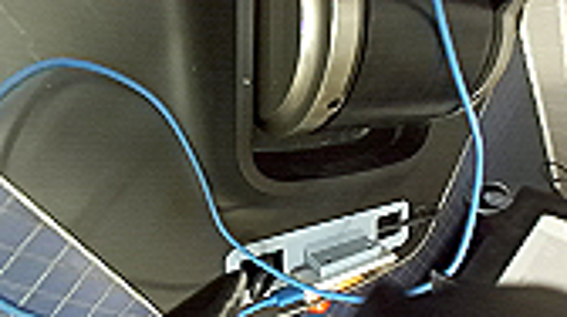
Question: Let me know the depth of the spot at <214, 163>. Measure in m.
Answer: 0.210 meters

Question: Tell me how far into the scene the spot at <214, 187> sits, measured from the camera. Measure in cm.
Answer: 21.5 centimeters

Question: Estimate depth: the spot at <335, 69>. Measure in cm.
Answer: 14.8 centimeters

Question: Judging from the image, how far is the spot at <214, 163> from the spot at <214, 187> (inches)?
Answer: 0.7 inches

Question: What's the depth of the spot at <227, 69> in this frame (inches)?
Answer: 7.4 inches

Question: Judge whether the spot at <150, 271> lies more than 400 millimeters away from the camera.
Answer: Nope

